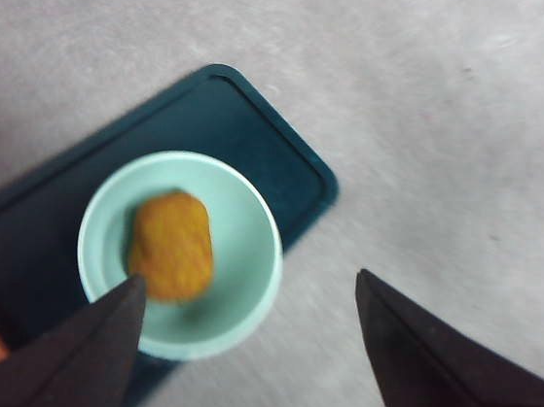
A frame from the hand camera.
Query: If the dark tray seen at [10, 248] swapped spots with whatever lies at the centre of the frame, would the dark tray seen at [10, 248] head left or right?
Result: right
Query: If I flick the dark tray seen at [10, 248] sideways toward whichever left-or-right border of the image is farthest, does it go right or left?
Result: right
